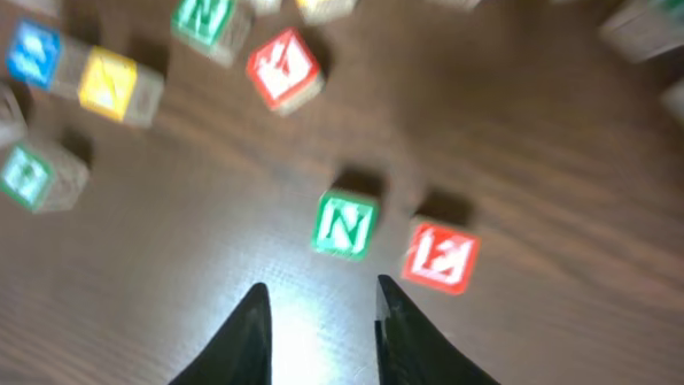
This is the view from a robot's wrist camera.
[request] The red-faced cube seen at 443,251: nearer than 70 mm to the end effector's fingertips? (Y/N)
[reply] N
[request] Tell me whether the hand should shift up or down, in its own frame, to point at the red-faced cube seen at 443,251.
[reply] down
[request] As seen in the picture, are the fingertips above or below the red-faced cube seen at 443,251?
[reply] below
